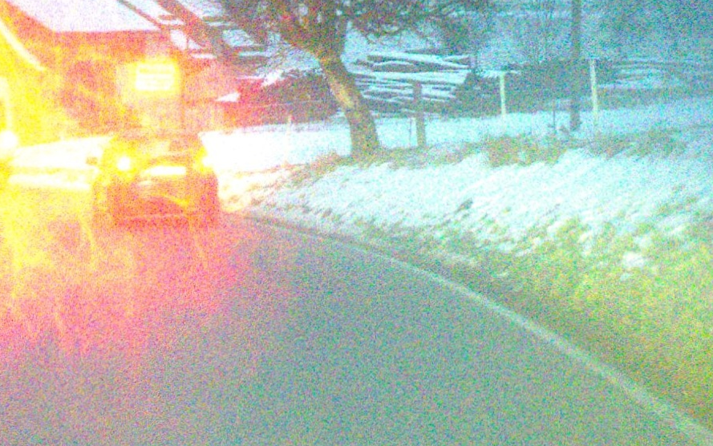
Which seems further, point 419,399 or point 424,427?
point 419,399

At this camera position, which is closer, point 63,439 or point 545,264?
point 63,439

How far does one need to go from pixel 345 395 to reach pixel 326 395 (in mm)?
110

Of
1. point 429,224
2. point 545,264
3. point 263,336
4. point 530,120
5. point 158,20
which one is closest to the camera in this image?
point 263,336

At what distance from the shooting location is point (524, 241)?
87.3 ft

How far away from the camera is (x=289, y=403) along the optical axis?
47.4ft

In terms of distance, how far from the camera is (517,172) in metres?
33.5

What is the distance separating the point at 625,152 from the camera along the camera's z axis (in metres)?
29.9

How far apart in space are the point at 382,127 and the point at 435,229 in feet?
57.9

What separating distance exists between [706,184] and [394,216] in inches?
467

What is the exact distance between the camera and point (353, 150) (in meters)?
49.4

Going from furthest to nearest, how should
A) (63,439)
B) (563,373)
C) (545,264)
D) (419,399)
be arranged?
(545,264)
(563,373)
(419,399)
(63,439)

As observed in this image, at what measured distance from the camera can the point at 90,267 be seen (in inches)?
2362

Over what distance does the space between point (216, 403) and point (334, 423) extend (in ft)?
4.09

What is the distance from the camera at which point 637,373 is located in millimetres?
16136

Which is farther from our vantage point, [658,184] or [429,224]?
[429,224]

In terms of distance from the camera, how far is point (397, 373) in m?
15.9

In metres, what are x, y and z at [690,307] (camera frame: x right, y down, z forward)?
(2.12, 0.53, 17.37)

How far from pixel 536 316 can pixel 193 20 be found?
40.1 m

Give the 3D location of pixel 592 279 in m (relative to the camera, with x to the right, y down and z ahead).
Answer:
(1.81, 0.43, 21.06)

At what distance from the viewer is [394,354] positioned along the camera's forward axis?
681 inches

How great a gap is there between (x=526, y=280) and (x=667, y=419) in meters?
10.6

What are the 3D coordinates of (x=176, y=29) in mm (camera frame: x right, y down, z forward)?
(-3921, -4199, 59948)
